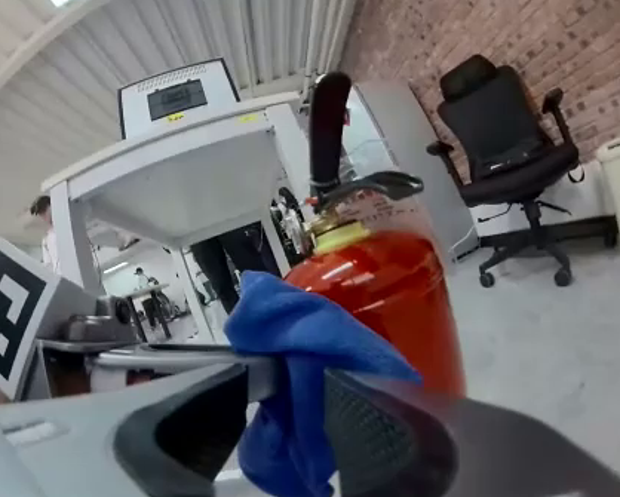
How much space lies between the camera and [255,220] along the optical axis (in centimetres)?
114.4

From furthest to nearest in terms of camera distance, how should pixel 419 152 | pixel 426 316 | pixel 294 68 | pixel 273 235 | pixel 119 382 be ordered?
pixel 294 68, pixel 419 152, pixel 273 235, pixel 426 316, pixel 119 382

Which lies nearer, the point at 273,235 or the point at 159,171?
the point at 159,171

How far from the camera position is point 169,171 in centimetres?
43.4

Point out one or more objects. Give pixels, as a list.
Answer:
- office chair [499,128]

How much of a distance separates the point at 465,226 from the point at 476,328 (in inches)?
46.78

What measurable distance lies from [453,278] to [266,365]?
4.615 feet

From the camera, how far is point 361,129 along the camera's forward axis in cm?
162.4

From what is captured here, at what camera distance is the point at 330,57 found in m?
2.205

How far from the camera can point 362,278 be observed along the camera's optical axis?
12.3 centimetres

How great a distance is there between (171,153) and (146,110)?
1.531 feet

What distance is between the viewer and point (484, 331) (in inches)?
23.84

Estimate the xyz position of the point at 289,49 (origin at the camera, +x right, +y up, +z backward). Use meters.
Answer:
(-0.188, 2.533, -2.317)

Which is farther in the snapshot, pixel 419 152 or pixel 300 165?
pixel 419 152

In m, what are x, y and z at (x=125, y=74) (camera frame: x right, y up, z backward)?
(-1.920, 1.922, -1.586)

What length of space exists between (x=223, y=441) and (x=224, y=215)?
41.43 inches

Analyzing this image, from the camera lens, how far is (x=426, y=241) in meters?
0.145

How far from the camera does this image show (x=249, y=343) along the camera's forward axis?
0.359 feet
